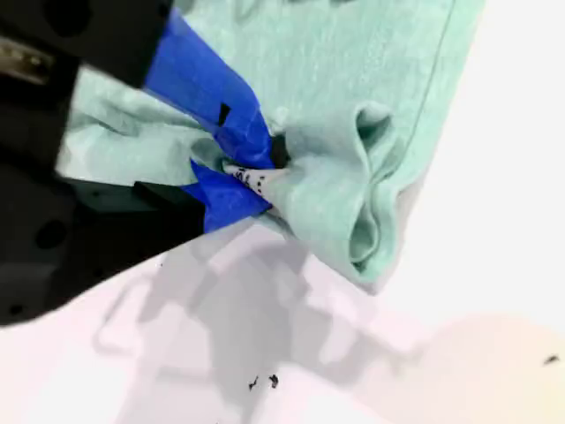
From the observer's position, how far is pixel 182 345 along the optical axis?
0.436ft

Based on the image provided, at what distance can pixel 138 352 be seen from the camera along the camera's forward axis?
0.139 metres

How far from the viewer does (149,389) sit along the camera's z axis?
0.133 metres

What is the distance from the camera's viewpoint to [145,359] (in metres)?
0.137

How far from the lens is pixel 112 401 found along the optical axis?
13.7 centimetres

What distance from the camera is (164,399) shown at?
0.130 meters

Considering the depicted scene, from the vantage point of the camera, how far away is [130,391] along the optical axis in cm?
13.5

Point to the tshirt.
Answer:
(353, 98)

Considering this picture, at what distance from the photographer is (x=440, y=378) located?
3.85 inches
